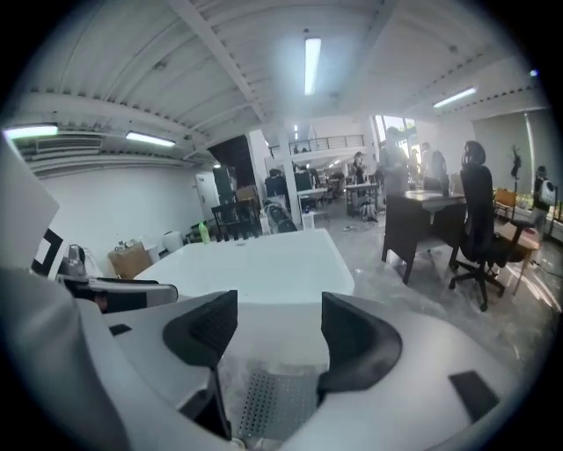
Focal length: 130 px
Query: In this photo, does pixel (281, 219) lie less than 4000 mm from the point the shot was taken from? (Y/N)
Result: Y
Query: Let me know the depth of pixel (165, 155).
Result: It's 272.9 cm away.
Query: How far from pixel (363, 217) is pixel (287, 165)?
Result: 213.0 cm
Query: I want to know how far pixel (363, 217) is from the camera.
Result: Looks like 267.1 cm.
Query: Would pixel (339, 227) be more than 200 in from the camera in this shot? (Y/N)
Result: N
